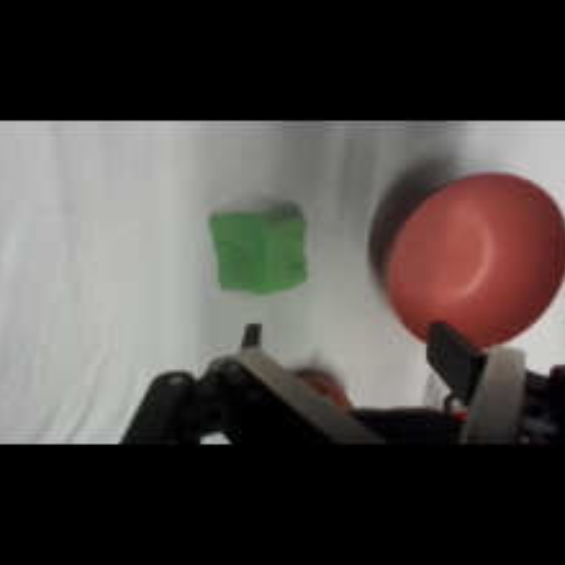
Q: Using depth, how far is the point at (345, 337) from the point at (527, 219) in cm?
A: 21.9 cm.
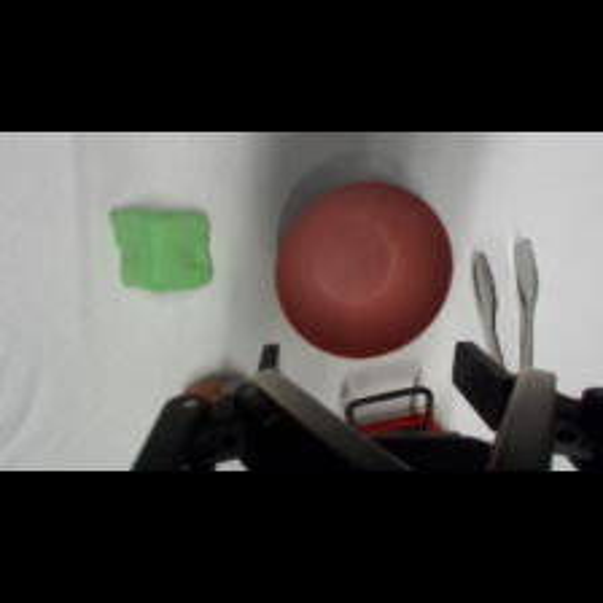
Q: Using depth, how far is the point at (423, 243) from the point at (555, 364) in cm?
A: 27.5 cm.
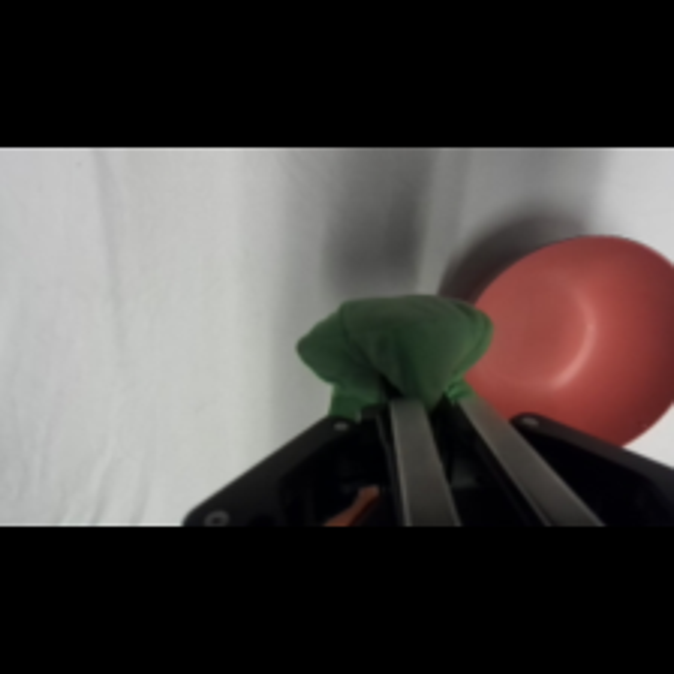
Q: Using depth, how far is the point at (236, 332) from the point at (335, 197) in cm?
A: 14.2 cm.
